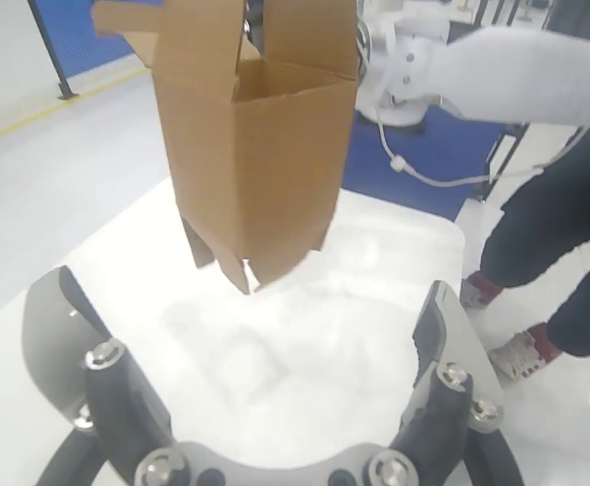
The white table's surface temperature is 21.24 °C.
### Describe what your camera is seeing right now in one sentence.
A brown cardboard box is held up over a white table in front of my open gripper, with a white robot arm behind it and a person's legs and red and white shoes at the right.

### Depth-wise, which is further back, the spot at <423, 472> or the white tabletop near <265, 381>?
white tabletop near <265, 381>

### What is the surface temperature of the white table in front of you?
21.24 °C

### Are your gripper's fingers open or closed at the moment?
Open, spread apart

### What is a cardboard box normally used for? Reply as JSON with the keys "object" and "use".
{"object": "cardboard box", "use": "packing, storing or shipping items"}

